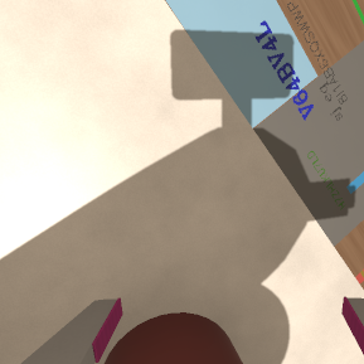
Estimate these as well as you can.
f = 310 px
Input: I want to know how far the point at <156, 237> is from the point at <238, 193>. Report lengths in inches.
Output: About 2.1in.
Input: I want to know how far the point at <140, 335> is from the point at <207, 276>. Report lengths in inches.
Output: About 1.8in.
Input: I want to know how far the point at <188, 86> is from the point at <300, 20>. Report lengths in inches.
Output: About 3.0in.
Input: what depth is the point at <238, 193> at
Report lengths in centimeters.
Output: It's about 17.3cm away.
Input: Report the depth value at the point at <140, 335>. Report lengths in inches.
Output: It's roughly 6.2in from the lens.
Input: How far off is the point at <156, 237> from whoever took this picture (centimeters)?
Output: Approximately 16.8cm.
